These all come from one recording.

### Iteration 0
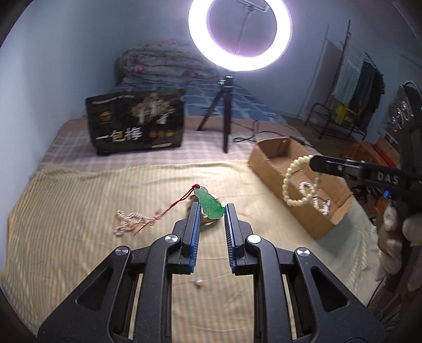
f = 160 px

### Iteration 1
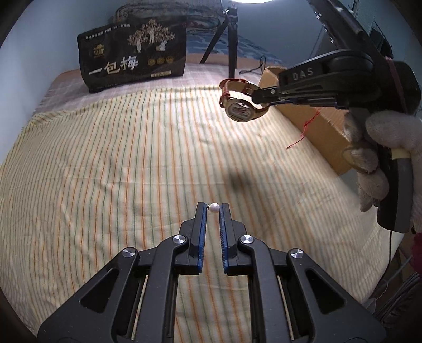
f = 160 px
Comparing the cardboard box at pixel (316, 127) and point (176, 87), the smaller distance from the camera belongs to the cardboard box at pixel (316, 127).
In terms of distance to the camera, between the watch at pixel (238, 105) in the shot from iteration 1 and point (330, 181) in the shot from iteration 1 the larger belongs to point (330, 181) in the shot from iteration 1.
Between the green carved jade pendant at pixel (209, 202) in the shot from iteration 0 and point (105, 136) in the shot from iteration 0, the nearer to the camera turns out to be the green carved jade pendant at pixel (209, 202) in the shot from iteration 0.
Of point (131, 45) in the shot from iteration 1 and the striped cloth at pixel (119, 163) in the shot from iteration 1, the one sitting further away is point (131, 45) in the shot from iteration 1.
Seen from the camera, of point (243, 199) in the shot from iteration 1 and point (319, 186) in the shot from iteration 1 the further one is point (319, 186) in the shot from iteration 1.
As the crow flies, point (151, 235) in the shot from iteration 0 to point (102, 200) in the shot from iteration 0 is 0.117 m.
